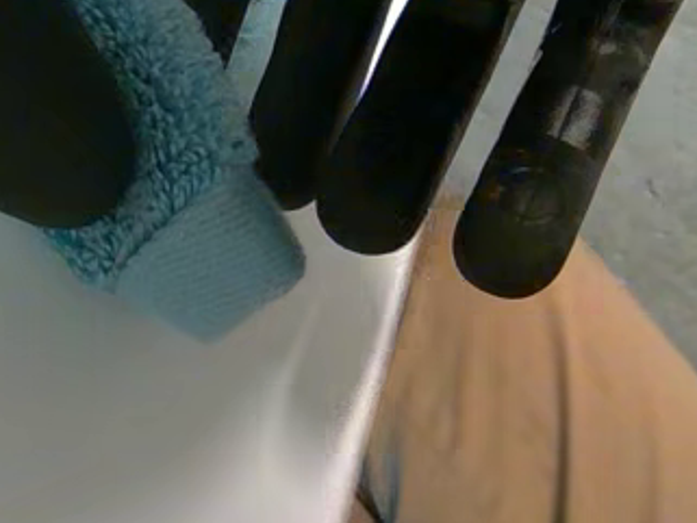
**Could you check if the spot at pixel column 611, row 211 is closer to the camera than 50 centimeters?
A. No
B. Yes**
A.

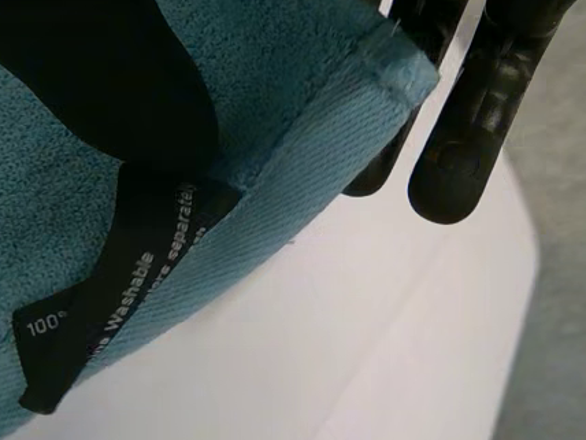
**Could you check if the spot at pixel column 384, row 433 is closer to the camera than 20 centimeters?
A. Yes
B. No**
B.

